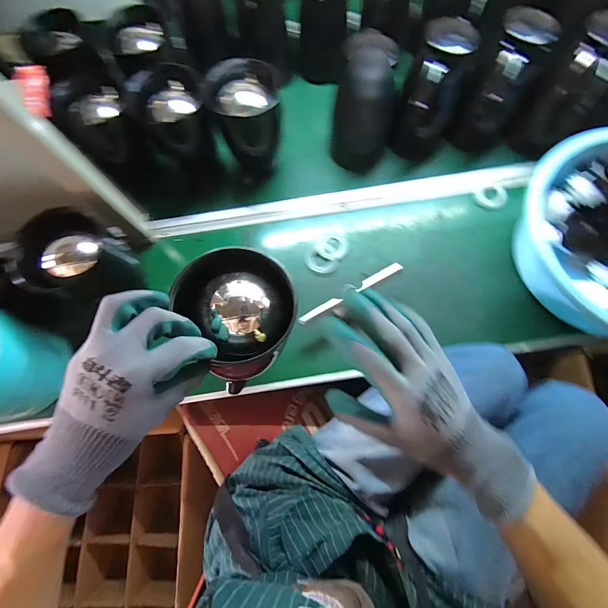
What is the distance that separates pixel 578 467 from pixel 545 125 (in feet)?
2.094

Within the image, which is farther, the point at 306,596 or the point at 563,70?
the point at 563,70

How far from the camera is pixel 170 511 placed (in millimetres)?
837

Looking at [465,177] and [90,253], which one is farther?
[465,177]

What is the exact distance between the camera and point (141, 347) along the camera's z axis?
0.828 feet

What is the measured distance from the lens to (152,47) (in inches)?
23.37

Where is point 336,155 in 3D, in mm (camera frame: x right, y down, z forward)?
(72, -331, 678)

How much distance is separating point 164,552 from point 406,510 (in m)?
0.585

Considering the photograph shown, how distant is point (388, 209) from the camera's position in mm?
657

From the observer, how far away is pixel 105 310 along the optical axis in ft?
0.848

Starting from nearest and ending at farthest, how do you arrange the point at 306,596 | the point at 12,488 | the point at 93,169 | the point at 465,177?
the point at 12,488 → the point at 306,596 → the point at 93,169 → the point at 465,177

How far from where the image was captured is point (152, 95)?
55.5 centimetres

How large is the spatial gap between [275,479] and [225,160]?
59.6cm

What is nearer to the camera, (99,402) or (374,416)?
(99,402)

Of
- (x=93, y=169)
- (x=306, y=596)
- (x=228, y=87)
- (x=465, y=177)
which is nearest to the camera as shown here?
(x=306, y=596)

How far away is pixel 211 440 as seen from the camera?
598 millimetres

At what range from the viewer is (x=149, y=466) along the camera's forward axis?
0.775m

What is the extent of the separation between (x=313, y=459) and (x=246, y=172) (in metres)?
0.569

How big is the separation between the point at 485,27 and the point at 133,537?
1.369 m

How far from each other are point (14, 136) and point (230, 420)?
53.2cm

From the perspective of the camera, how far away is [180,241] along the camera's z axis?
2.199 ft

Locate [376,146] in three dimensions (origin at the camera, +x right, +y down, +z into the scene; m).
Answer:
(0.137, -0.300, 0.578)

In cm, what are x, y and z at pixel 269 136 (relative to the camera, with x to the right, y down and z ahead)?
(-6.8, -33.2, 60.4)
